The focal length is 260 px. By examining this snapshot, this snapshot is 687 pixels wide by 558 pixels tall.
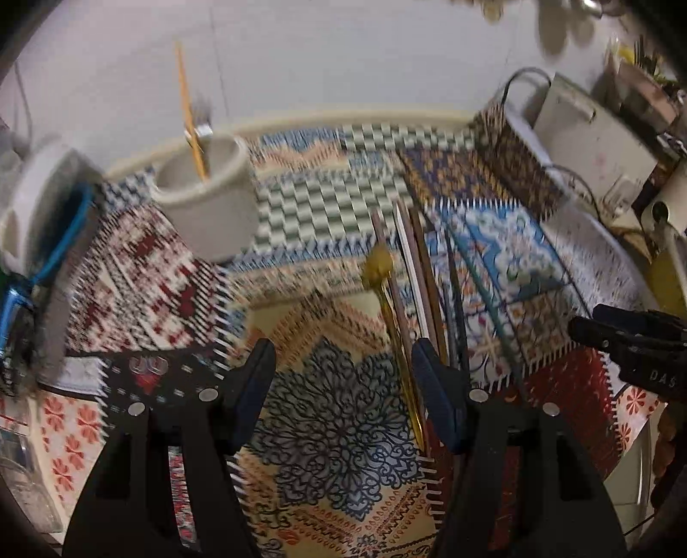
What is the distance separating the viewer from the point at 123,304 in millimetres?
203

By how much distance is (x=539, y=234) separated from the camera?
28.0cm

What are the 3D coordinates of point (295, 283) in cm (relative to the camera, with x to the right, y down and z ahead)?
(-4.2, 0.6, 22.6)

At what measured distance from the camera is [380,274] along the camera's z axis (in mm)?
232

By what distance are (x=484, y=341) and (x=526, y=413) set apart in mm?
158

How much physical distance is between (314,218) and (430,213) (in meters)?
0.128

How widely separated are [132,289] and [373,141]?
364 millimetres

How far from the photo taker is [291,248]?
0.246 m

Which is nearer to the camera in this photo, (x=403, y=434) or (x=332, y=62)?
(x=403, y=434)

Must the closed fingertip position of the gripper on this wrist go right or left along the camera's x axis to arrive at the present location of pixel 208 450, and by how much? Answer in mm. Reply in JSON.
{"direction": "left", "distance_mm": 34}

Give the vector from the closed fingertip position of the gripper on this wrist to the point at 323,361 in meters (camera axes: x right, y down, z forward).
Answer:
(-0.015, 0.029, 0.062)

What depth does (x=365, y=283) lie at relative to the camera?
23.0 centimetres

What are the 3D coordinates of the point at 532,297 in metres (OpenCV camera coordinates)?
(0.200, 0.022, 0.228)

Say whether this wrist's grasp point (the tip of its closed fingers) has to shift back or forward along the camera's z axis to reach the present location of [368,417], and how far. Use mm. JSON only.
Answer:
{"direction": "forward", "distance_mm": 41}

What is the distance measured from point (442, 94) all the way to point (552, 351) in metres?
0.390

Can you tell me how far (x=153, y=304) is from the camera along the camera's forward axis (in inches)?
8.12

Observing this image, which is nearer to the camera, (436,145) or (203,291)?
(203,291)

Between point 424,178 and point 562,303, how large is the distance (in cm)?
23.4

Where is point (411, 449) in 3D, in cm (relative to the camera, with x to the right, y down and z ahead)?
(4.9, 12.6, 15.9)

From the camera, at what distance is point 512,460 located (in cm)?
14.7

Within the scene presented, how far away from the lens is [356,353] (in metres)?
0.197

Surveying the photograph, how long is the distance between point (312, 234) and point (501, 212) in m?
0.244

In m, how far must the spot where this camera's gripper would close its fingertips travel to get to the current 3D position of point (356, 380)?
0.071

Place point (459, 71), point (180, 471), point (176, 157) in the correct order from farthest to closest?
1. point (459, 71)
2. point (176, 157)
3. point (180, 471)

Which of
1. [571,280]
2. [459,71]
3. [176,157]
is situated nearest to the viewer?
[176,157]

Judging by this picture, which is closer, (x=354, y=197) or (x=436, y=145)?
(x=354, y=197)

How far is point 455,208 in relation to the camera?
0.286 metres
